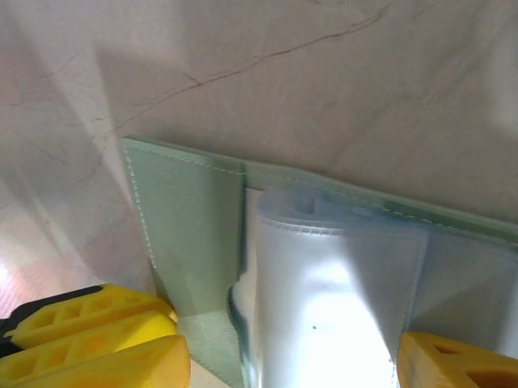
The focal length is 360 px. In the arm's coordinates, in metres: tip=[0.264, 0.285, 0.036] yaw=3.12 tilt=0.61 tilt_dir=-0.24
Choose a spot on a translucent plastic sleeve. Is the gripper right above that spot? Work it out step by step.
Translucent plastic sleeve: at (327, 309)
Where the gripper would land: (312, 333)
Gap right in the image ≈ 0.004 m
Gap up in the image ≈ 0.009 m
Image right, in the arm's axes = (cos(yaw), sin(yaw)) = (cos(3.12), sin(3.12)) = (-1.000, 0.022)
Image up, in the arm's axes = (-sin(yaw), cos(yaw)) = (-0.022, -1.000)
Move = gap right × image right + gap up × image up = 0.004 × (-1.000, 0.022) + 0.009 × (-0.022, -1.000) = (-0.004, -0.009) m
Goal = tip + move = (0.264, 0.285) + (-0.004, -0.009) = (0.260, 0.276) m
Distance to move = √((-0.004)² + (-0.009)²) = 0.010 m
Lined up (within 0.02 m)? 0.010 < 0.02, so yes
